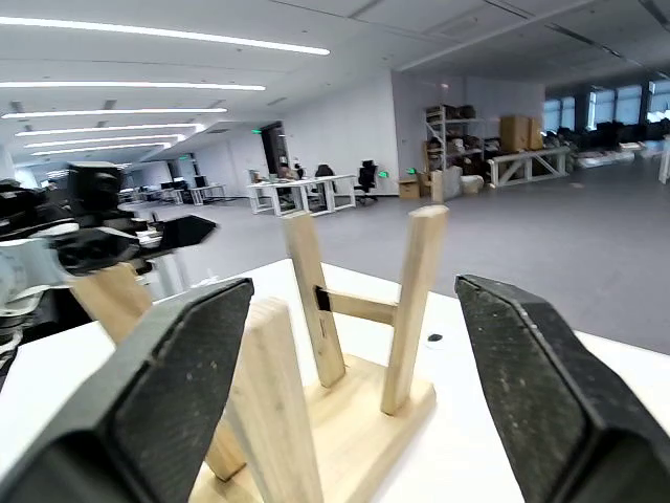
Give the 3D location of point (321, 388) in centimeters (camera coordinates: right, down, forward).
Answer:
(-2.9, 14.5, 38.2)

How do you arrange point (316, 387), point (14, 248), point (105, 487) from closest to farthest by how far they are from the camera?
point (105, 487), point (14, 248), point (316, 387)

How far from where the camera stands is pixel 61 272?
0.968 feet

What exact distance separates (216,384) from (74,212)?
11.09 inches

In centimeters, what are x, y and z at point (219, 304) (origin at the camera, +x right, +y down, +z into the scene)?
(-3.2, 0.9, 8.0)

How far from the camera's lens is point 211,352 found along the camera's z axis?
0.08 m

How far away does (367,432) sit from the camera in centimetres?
31.0

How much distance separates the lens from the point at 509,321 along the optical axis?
0.229ft

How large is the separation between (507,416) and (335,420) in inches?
11.46

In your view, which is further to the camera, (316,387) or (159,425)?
(316,387)

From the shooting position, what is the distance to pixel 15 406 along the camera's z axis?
48.8 centimetres

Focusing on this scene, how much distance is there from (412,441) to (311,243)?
222 millimetres

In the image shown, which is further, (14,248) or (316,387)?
(316,387)

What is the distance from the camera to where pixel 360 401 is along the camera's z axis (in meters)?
0.35

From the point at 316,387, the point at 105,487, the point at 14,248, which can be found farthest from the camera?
the point at 316,387

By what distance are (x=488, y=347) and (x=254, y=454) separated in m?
0.19

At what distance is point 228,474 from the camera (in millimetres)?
291

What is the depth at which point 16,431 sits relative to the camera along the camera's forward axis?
0.43 m

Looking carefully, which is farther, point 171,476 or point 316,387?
point 316,387

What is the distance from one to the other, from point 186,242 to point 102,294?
0.08 m

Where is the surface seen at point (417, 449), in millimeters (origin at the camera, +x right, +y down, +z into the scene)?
(68, 175, 308)

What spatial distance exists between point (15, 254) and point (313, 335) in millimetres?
286

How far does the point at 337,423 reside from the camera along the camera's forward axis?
1.064ft
